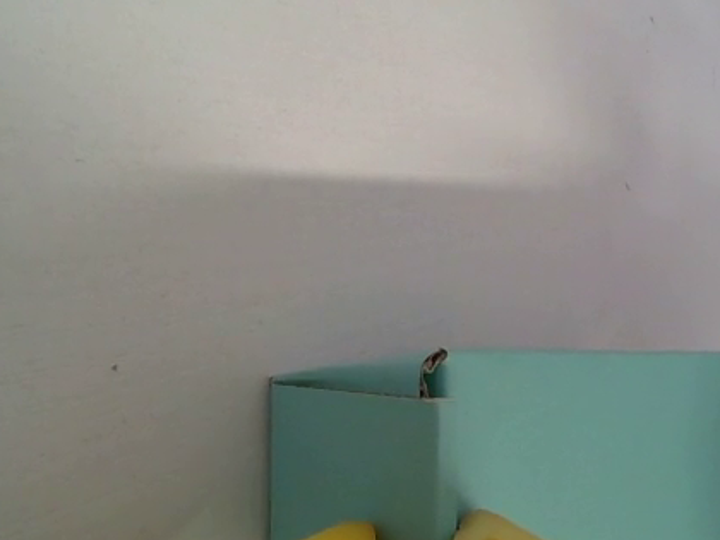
I want to know how far the spot at pixel (194, 31) is from the camera. Use cm. Leave out the unit. 10.9
Along the viewing direction, how far away is the spot at pixel (259, 64)? Use cm. Leave out the unit. 11.9
Checking: how far is the spot at pixel (662, 69) from my camera right now? Use cm. Leave out the unit. 34.5
If you measured from the camera, how much farther would the spot at pixel (707, 318) be than the spot at pixel (144, 26)? Use cm. Leave out the unit. 30.0
Camera distance of the spot at pixel (348, 297)? Use cm. Leave out the unit. 13.4
Estimate how far from the lens the spot at pixel (415, 477) is. Use cm. Leave out the unit. 8.6
